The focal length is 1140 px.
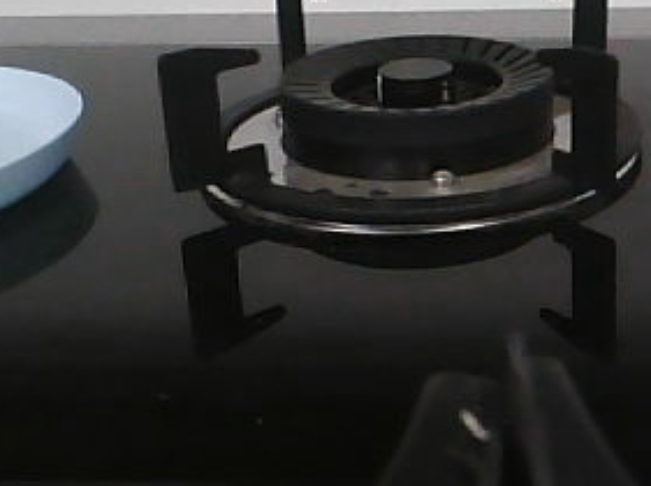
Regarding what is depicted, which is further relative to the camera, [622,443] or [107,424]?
[107,424]

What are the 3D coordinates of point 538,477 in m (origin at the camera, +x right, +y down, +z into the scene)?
(0.017, 0.018, 0.090)

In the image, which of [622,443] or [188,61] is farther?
[188,61]

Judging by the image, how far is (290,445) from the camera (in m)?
0.28

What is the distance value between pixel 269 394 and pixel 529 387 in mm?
203

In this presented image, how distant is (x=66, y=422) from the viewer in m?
0.30

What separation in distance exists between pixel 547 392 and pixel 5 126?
0.44 meters

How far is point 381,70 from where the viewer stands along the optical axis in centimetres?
44.7

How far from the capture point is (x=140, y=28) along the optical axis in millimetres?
709

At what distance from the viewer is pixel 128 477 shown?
0.920 feet

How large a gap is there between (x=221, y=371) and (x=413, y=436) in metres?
0.22

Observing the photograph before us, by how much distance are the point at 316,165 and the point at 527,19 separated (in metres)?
0.31

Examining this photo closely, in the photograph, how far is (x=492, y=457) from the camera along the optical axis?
9.5 centimetres

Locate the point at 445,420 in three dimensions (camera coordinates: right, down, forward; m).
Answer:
(0.011, 0.015, 0.101)

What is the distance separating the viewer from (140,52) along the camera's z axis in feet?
2.06

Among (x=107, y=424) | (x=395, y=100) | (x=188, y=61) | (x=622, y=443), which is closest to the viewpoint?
(x=622, y=443)

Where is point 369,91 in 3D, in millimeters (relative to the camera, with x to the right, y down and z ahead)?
(17, -62, 462)

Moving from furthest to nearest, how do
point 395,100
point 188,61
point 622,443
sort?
point 395,100 → point 188,61 → point 622,443

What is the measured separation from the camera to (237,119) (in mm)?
473

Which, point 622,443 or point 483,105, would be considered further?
point 483,105

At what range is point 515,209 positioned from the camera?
1.262 ft

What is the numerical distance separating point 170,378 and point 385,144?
128 mm

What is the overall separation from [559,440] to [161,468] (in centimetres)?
19.8
